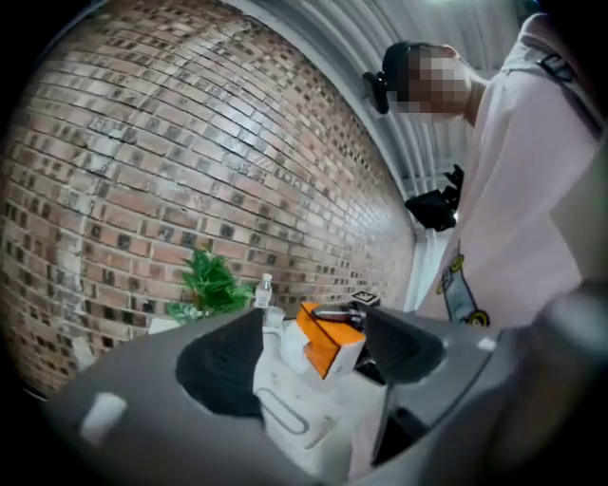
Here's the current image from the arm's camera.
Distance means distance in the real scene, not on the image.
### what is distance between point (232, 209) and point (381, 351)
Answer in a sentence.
Point (381, 351) lies at a distance from point (232, 209) of about 58 cm.

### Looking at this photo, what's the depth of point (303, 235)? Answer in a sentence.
The image puts point (303, 235) at a depth of 72 cm.

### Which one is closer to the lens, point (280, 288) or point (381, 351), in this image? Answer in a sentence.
Depth-wise, of point (280, 288) and point (381, 351), the nearer is point (381, 351).

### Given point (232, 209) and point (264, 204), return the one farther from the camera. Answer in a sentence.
In terms of distance to the camera, between point (232, 209) and point (264, 204) the larger belongs to point (264, 204).

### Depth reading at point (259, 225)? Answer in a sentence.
Along the camera's viewing axis, point (259, 225) is 58 cm out.

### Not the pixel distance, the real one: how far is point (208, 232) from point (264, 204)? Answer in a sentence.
A string stretched from point (208, 232) to point (264, 204) would measure 25 cm.

